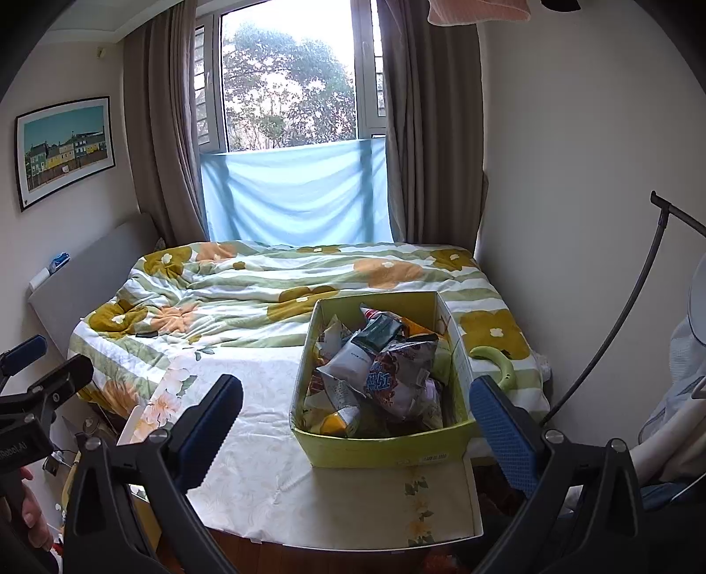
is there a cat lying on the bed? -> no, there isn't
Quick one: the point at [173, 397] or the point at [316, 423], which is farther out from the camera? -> The more distant is the point at [173, 397].
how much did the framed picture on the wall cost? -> can't tell from the photo
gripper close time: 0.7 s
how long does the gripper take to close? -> 0.7 s
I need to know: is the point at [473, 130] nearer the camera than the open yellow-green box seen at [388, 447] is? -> Nope
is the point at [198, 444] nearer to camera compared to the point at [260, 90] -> Yep
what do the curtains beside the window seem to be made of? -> they seem to be made of fabric.
